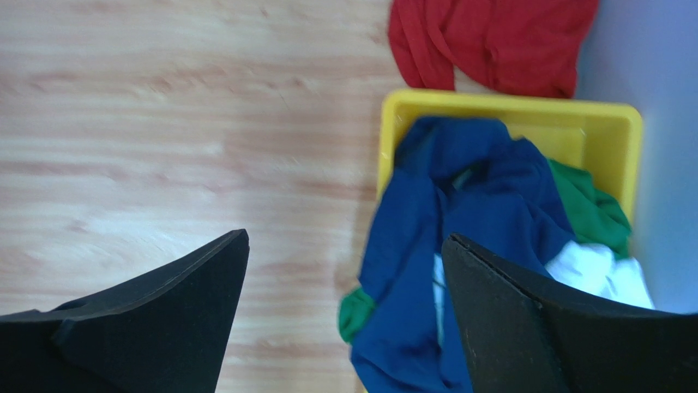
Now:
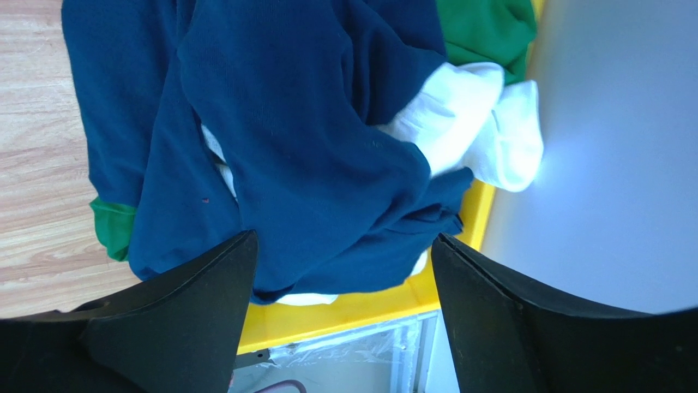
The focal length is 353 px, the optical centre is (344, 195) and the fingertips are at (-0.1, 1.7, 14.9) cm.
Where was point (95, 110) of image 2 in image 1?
[379, 240]
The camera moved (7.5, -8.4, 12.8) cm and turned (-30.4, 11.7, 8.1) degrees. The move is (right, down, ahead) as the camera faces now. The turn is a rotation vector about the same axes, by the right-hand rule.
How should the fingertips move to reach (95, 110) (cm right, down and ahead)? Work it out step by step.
Same point in image 1: (379, 240)
Lens distortion: small
Corrected for the turn = (379, 240) rotated by (30.4, -11.7, -8.1) degrees = (297, 44)
Shift in x = 297 - 95 = 202 px
Pixels from centre = 297 - 344 = -47 px
Depth = (focal length * move right - pixels from centre * move ahead) / shift = (353 * 7.5 - (-47) * 12.8) / 202 = (2647.5 - (-601.6)) / 202 = 3249.1 / 202 = 16.1 cm
Right of the camera = (x - centre x) * depth / focal length = (95 - 344) * 16.1 / 353 = -11.4 cm
Down from the camera = (y - centre y) * depth / focal length = (110 - 195) * 16.1 / 353 = -3.9 cm
Offset = (right, down, depth) - fingertips = (-11.4, -3.9, 16.1) - (-0.1, 1.7, 14.9) = (-11.3, -5.6, 1.2) cm
Between the fingers? no
